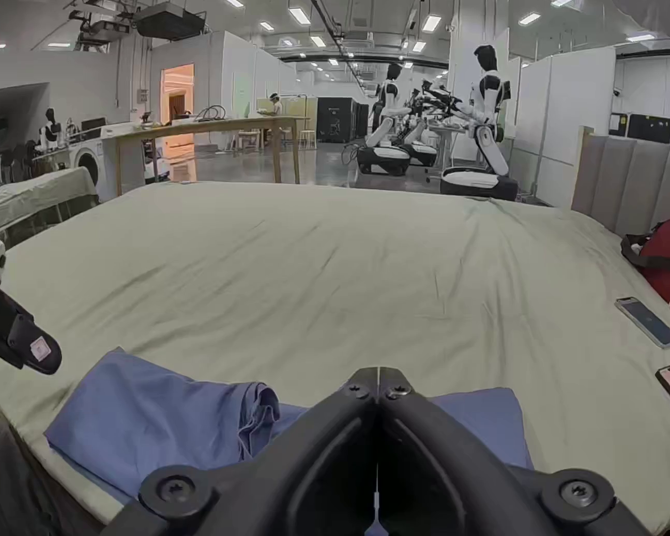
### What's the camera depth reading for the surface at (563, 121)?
213 cm

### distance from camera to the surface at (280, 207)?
87 cm

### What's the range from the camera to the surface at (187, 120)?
203 cm

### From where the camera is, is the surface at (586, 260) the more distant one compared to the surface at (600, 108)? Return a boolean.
False

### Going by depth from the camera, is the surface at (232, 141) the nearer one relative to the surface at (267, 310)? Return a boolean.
False

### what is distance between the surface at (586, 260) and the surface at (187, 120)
265 cm

